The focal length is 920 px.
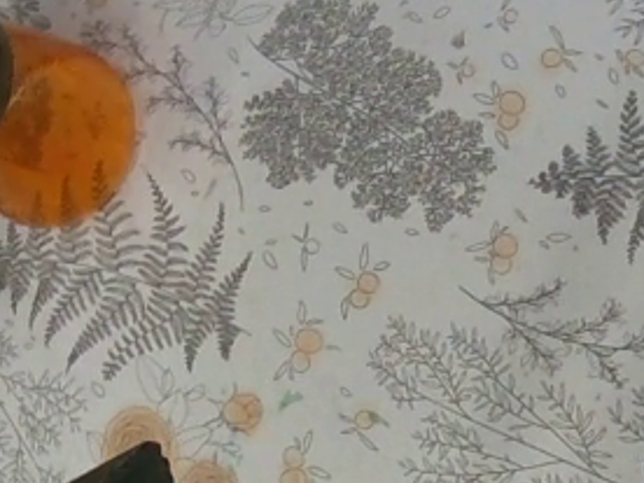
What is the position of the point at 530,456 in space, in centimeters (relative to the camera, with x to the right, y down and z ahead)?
(8.3, 8.5, 35.3)

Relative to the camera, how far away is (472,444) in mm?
363

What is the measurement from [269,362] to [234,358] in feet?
0.058

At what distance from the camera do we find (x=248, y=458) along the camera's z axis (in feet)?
1.317

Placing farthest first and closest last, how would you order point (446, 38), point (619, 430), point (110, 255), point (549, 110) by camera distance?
point (110, 255), point (446, 38), point (549, 110), point (619, 430)

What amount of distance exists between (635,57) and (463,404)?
0.156 m

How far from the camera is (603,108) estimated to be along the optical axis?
0.367 metres

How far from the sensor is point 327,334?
0.397m

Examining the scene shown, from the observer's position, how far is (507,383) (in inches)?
14.25

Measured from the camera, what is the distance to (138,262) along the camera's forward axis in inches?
17.40

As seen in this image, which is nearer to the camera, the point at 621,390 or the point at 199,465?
the point at 621,390

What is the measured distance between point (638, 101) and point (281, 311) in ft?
0.571

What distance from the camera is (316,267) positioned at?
1.329 ft

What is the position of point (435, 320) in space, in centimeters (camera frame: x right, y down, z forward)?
(4.7, 3.3, 37.9)

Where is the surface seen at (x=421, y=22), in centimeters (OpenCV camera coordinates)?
(4.4, -9.4, 40.6)

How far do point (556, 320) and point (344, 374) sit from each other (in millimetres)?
94

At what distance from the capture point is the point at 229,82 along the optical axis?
0.439 m

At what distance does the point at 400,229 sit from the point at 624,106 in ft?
0.343

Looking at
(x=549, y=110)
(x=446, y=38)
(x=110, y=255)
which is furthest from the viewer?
(x=110, y=255)

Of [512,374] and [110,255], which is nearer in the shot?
[512,374]

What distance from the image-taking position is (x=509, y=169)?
378mm

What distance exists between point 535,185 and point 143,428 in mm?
208

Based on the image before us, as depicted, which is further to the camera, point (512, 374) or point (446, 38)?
point (446, 38)
